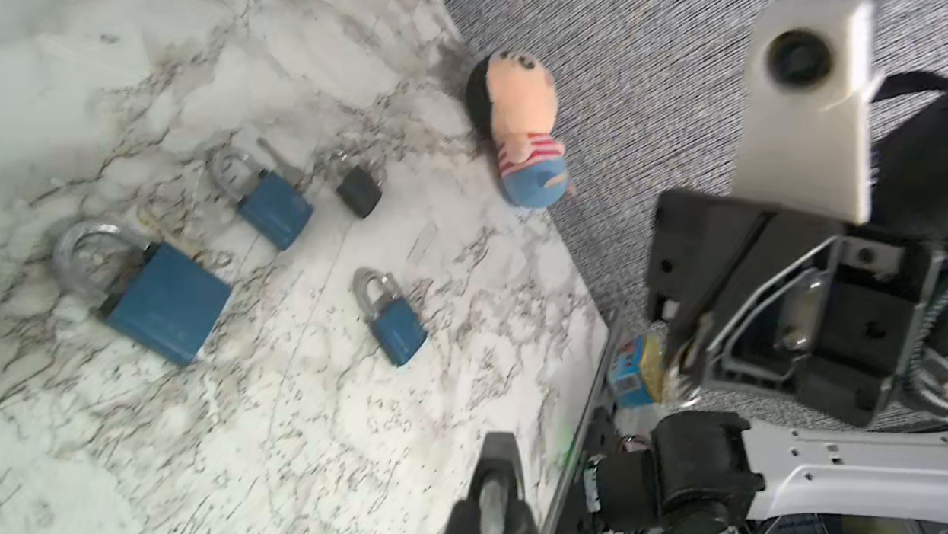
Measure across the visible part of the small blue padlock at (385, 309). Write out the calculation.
Physical size: about 6.8 cm
Edges: (361, 268), (413, 355)
Size in pixels = sqrt((413 - 361)^2 + (355 - 268)^2) = 101 px
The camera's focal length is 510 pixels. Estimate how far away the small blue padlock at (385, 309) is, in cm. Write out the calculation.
Depth = focal length * physical size / size in pixels = 510 * 6.8 / 101 = 34.3 cm
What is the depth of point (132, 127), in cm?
26.8
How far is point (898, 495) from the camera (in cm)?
39.3
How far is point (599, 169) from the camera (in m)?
0.72
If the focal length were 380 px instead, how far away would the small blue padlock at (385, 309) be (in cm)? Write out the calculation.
Depth = focal length * physical size / size in pixels = 380 * 6.8 / 101 = 25.6 cm
